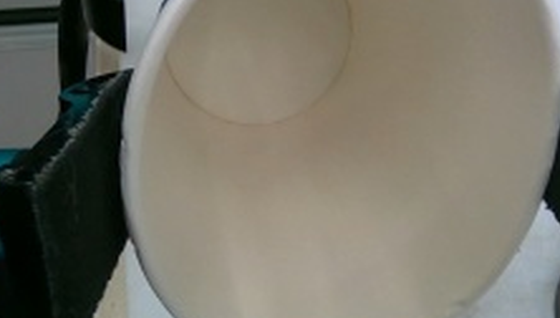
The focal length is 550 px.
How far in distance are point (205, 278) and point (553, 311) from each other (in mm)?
200

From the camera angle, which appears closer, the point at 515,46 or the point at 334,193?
the point at 515,46

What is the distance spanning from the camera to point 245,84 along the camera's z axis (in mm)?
146

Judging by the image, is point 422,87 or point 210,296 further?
point 422,87

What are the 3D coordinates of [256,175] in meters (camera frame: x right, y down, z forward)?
(-0.006, 0.004, 0.132)

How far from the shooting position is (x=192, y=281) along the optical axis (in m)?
0.09

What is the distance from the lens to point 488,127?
104 mm

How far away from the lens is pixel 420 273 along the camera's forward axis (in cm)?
10.7

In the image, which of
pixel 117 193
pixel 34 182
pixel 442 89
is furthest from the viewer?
pixel 442 89

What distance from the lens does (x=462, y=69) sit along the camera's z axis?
0.11 metres

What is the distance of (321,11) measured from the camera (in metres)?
0.14

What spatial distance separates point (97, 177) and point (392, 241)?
6.1 centimetres

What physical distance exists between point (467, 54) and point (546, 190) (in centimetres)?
3.0

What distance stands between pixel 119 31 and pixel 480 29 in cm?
8.3

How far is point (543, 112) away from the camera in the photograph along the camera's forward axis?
9.5 centimetres

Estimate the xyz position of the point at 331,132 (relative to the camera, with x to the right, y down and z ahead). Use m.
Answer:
(0.013, -0.007, 0.142)

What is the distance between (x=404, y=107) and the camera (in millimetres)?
126

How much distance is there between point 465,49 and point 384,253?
44 millimetres

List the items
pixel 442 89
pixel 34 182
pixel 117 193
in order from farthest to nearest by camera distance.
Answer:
pixel 442 89 > pixel 117 193 > pixel 34 182

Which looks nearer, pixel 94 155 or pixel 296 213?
pixel 94 155

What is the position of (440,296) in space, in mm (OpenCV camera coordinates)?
(30, 26, 103)

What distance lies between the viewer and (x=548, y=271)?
0.825 ft
